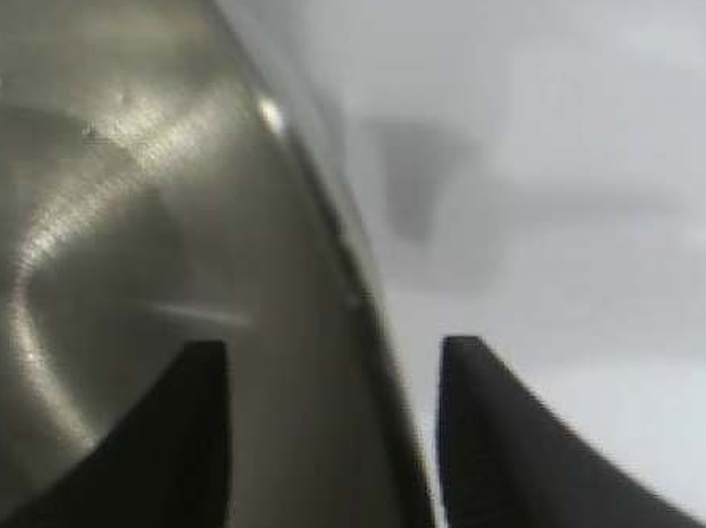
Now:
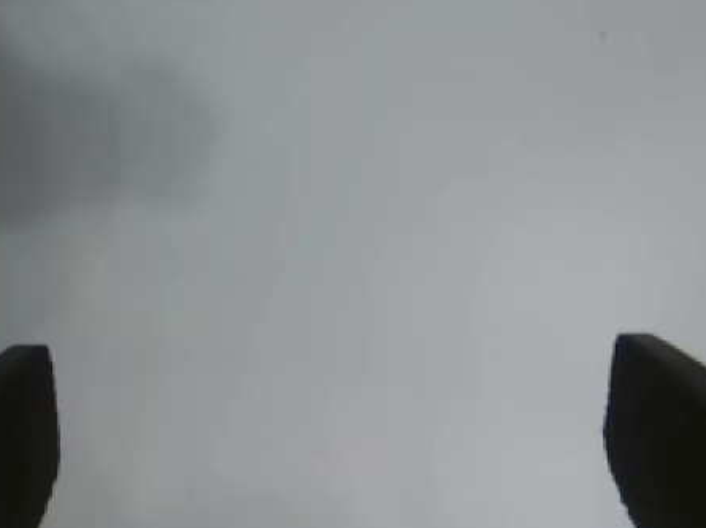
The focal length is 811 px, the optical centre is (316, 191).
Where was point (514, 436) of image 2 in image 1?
out of view
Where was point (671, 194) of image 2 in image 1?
out of view
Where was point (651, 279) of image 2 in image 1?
out of view
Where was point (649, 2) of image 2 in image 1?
out of view
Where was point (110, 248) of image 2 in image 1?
out of view
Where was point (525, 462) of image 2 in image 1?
out of view
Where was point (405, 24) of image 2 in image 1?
out of view
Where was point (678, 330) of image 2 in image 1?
out of view
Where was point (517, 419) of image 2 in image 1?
out of view
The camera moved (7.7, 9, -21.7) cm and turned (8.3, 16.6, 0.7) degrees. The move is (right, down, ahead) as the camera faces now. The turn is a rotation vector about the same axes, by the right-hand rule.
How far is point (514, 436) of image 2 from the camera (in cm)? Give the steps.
In image 1: out of view, so can't triangulate
Depth by eye ≈ 38.1 cm
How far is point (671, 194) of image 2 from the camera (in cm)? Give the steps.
In image 1: out of view, so can't triangulate
Depth by eye ≈ 38.1 cm
